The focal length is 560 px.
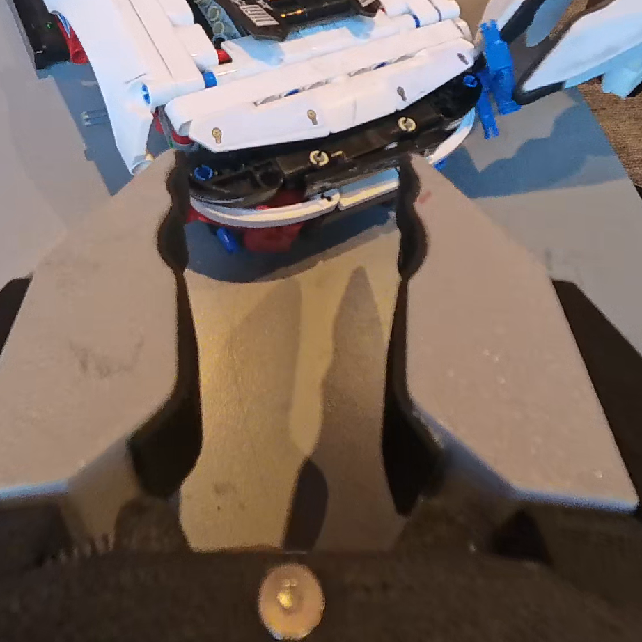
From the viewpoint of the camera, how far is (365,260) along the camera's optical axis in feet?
0.63

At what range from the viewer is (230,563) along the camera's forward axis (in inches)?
2.27

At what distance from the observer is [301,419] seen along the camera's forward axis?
170mm

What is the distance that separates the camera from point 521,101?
17.4 cm

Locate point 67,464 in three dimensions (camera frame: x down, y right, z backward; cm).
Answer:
(1.5, -2.9, -6.8)

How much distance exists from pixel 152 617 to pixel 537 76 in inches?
6.88

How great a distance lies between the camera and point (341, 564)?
5.8 cm

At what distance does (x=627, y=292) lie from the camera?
0.715 feet

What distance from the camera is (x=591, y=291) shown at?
0.700 feet

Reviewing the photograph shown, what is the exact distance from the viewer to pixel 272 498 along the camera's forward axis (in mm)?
161

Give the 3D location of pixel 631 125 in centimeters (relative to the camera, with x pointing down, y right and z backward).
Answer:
(-47.7, 74.1, -130.1)

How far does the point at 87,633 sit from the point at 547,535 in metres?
0.04

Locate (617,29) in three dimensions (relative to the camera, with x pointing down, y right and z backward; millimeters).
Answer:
(-91, 92, -163)

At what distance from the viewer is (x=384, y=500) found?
0.17m
